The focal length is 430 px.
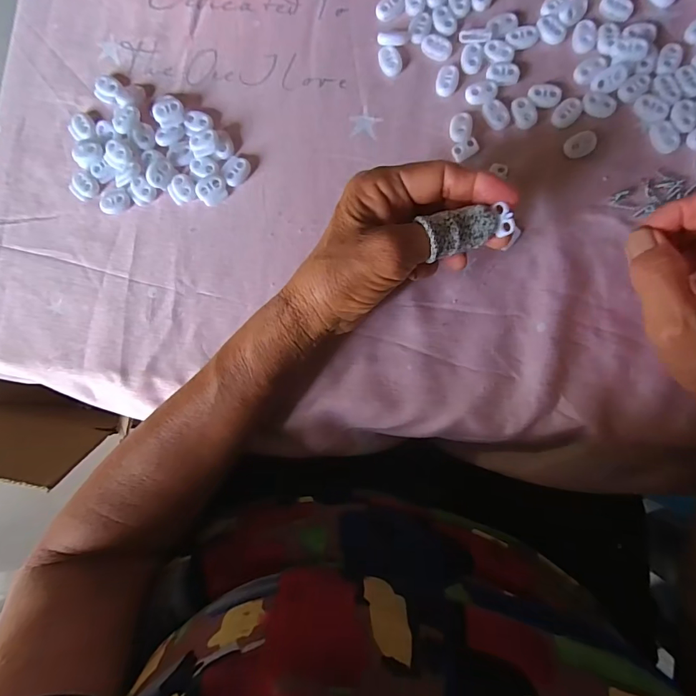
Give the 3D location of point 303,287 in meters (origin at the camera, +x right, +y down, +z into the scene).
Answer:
(-0.025, -0.033, 0.237)

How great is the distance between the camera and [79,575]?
0.802 feet

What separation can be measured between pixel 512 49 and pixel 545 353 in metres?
0.217

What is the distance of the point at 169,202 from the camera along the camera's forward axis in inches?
12.66

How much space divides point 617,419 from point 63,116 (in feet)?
1.512

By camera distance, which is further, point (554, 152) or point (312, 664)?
point (554, 152)

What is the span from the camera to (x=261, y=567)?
24.5 centimetres

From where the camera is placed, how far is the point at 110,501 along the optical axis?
0.818ft

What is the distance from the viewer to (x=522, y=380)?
0.937 ft

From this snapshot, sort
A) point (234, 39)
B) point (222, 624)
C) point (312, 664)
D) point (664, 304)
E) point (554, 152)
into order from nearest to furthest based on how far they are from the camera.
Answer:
1. point (312, 664)
2. point (222, 624)
3. point (664, 304)
4. point (554, 152)
5. point (234, 39)

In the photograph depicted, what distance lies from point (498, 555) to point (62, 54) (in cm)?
48.9

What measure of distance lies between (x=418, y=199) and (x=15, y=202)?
12.30 inches

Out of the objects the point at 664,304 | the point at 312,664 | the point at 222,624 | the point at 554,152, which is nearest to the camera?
the point at 312,664

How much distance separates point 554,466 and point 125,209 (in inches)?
14.16

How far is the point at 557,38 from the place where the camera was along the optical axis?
0.994ft

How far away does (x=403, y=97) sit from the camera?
31.5 centimetres

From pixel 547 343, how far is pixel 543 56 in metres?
0.206

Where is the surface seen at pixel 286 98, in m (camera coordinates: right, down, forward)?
(-0.046, -0.187, 0.323)

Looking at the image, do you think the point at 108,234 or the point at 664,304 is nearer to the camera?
the point at 664,304

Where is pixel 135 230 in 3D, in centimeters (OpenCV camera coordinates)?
(-16.0, -8.8, 32.4)

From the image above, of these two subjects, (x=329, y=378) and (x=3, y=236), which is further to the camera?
(x=3, y=236)

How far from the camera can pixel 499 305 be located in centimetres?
29.3

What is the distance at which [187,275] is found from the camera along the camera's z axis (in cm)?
31.5
